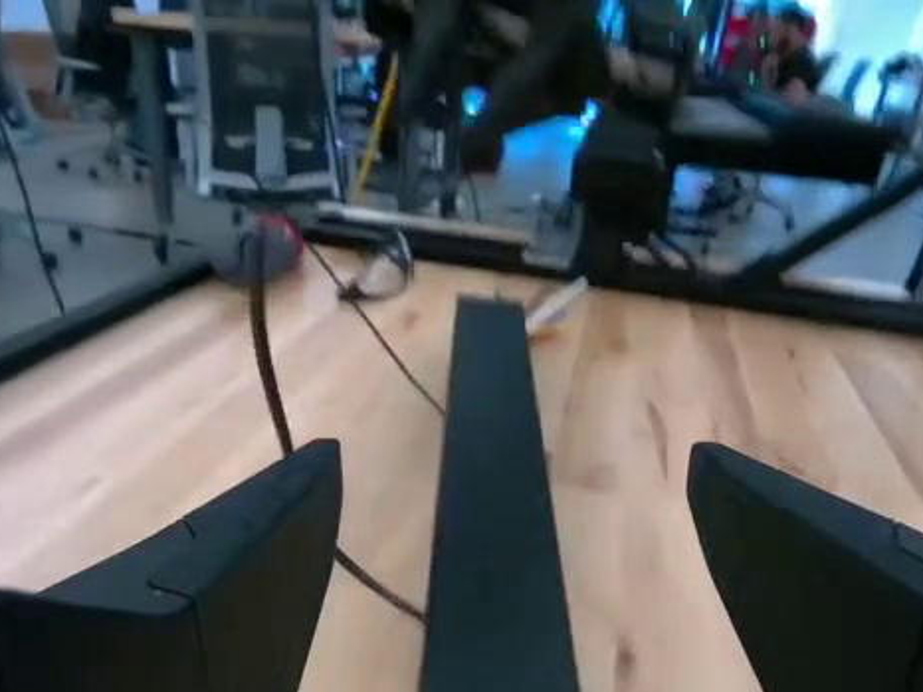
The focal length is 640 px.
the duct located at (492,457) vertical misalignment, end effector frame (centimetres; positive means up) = -8
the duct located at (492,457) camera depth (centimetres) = 28
